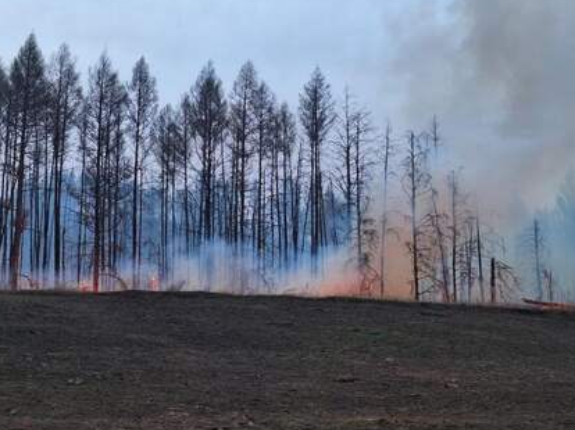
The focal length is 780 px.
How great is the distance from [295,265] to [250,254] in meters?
2.73

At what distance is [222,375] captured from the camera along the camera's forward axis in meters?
15.6

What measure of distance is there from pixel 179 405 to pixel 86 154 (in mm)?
33420

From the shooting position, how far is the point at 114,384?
14225 mm

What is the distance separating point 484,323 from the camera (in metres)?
24.4

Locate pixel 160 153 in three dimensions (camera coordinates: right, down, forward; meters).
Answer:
(-7.85, -3.82, 48.25)

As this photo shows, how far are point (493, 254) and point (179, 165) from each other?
30.8 m

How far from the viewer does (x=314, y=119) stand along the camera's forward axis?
47204mm

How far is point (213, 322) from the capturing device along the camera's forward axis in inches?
855

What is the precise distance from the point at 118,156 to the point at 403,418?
3534cm

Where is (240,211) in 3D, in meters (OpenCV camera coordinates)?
(-2.77, -0.21, 46.52)

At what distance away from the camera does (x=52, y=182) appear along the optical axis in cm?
4602

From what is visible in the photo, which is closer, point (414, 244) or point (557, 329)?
point (557, 329)

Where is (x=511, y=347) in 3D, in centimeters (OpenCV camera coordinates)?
(608, 360, 2100)

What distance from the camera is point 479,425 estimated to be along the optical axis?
38.7ft

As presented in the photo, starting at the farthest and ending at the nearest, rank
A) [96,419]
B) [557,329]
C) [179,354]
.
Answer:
1. [557,329]
2. [179,354]
3. [96,419]

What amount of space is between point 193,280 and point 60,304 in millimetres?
19068

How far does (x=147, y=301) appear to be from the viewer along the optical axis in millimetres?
24584

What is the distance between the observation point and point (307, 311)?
24509mm

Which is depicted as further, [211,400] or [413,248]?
[413,248]

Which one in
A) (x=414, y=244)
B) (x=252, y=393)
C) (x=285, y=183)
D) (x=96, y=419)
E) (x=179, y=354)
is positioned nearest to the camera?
(x=96, y=419)

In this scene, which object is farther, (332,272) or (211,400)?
(332,272)

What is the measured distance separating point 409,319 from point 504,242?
5278 centimetres
